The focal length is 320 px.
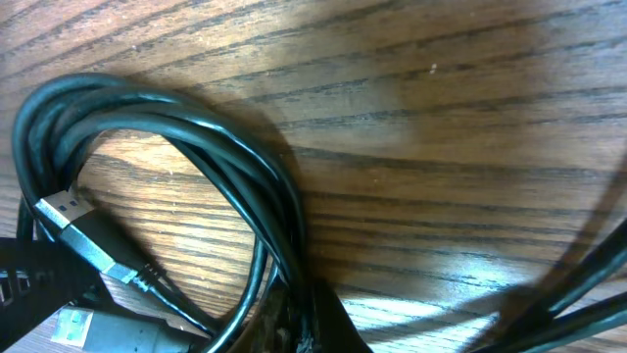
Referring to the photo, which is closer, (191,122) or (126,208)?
(191,122)

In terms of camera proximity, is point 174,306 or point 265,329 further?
point 174,306

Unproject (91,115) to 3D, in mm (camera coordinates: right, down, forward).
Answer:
(-70, -19, 100)

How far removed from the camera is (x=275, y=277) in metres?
0.095

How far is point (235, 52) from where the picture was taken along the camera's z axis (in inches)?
3.18

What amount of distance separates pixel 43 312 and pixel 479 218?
0.446 ft

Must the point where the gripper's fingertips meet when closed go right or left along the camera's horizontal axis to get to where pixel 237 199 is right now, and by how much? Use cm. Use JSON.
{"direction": "left", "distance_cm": 2.0}

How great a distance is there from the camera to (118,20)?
90 millimetres

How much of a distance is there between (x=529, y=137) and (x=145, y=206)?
118 millimetres

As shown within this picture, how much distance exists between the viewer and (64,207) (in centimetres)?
11.3

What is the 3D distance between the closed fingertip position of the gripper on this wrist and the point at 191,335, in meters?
0.058

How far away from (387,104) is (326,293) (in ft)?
0.156

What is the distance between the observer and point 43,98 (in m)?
0.102

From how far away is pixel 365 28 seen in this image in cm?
6.8

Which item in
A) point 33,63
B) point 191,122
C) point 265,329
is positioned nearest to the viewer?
point 265,329

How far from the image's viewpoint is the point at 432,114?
7.0 cm

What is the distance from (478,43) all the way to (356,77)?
0.083 feet

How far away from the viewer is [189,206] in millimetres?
107

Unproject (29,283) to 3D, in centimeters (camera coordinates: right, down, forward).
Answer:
(-9.2, 3.6, 10.4)

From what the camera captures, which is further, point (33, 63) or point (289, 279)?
point (33, 63)

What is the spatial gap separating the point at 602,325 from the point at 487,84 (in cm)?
5.9

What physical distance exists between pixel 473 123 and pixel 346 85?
2.9 centimetres

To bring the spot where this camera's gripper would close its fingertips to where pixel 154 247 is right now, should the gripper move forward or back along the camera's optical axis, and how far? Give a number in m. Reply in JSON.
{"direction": "forward", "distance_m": 0.027}

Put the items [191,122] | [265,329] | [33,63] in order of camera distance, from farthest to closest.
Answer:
[33,63] > [191,122] > [265,329]

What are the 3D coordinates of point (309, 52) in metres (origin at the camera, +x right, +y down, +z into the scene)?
(0.000, -0.029, 0.074)

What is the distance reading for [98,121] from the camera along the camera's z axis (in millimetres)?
95

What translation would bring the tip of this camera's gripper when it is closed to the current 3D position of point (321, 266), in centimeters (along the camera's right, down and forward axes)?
(0.4, -0.7, 0.1)
